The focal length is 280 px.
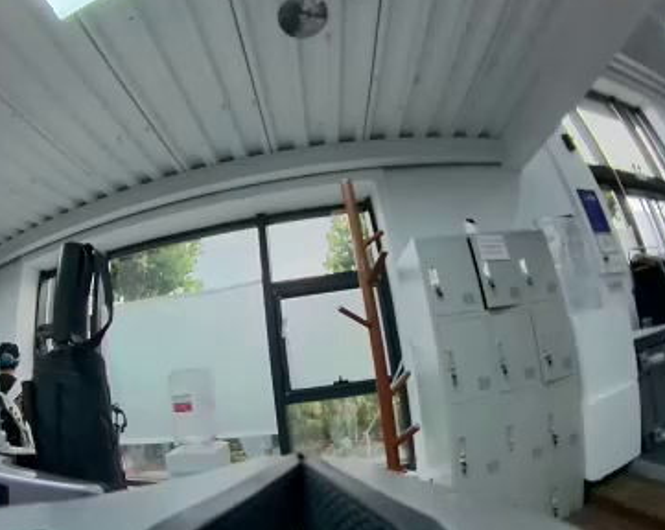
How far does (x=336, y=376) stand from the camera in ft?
6.469

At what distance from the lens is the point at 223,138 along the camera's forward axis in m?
2.013

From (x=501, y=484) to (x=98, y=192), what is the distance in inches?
145.45

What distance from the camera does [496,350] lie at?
132.7 cm

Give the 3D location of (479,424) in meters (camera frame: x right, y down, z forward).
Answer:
(0.771, 0.776, 1.189)

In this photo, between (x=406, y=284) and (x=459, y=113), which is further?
(x=459, y=113)

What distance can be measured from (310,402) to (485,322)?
133.7 cm

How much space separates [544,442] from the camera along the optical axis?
3.769 feet

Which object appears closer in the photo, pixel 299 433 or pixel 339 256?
pixel 299 433

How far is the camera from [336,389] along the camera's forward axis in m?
1.930

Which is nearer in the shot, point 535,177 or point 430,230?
point 430,230

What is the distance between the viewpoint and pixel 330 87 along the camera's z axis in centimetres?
179.5

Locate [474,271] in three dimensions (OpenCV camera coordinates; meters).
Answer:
(0.789, 0.018, 1.485)

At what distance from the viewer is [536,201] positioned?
2.332m

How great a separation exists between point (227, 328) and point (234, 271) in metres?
0.498

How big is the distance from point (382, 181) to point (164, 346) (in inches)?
89.48

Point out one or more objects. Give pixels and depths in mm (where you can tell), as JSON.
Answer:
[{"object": "rack", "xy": [369, 321], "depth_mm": 659}, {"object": "black bag", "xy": [74, 361]}]

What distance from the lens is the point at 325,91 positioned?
1814mm
